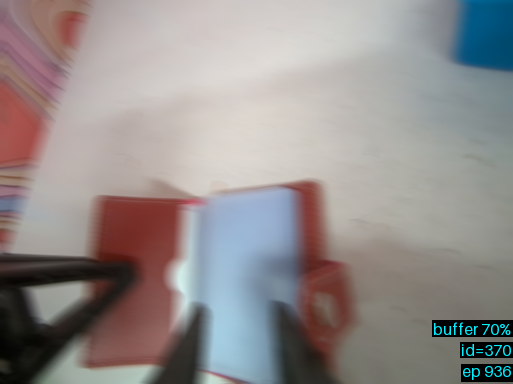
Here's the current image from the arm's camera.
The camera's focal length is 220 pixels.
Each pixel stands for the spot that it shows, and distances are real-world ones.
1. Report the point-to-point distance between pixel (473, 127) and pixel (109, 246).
around 20.9 centimeters
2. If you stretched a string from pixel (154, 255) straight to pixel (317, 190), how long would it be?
around 11.8 centimeters
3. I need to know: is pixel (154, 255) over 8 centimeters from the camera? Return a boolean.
true
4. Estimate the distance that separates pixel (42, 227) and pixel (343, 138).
around 41.0 centimeters
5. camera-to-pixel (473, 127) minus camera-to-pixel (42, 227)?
around -18.7 centimeters
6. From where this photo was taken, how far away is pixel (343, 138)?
around 12.8 centimeters
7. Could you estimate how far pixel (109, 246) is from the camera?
around 14.0 centimeters
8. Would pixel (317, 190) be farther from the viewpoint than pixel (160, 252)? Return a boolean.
false
